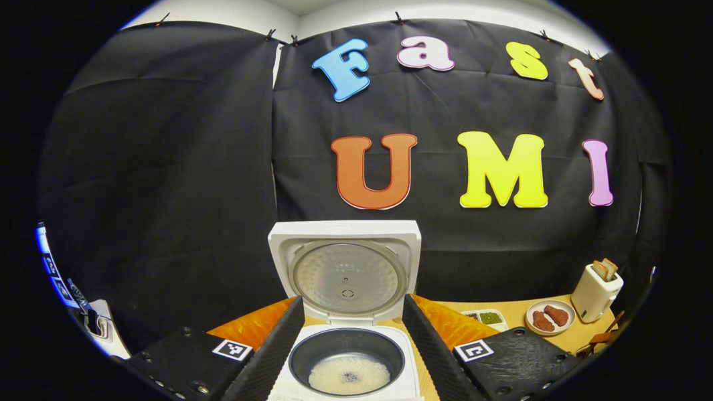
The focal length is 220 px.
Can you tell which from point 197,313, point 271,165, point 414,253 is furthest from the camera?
point 271,165

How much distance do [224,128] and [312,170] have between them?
1.287ft

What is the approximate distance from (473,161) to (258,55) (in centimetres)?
103.5

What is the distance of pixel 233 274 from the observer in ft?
2.13

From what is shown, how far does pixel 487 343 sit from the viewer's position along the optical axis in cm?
5.9

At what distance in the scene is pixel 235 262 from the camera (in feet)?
2.16

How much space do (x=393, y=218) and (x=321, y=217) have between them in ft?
0.87

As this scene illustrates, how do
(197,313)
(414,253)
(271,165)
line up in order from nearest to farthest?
(414,253)
(197,313)
(271,165)

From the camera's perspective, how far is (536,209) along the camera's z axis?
532 mm

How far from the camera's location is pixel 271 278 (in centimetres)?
76.8

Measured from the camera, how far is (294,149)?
0.79 m

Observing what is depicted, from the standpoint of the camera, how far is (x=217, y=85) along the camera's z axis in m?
0.57

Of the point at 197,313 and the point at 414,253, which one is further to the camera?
the point at 197,313

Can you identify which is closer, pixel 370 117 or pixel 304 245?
pixel 304 245

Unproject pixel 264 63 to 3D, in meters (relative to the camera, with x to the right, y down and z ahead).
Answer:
(-0.423, -0.710, 0.719)

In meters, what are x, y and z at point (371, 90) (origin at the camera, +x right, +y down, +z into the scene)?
(0.055, -0.468, 0.703)

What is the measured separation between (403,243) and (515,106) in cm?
71.0

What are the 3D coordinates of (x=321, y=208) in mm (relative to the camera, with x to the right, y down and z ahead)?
(-132, 34, 786)

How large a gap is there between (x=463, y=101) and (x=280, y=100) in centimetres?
73.9

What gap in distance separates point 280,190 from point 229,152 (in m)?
0.27

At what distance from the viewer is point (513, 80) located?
50.2 cm

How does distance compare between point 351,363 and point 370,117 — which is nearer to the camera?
point 351,363

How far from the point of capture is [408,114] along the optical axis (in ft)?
2.21
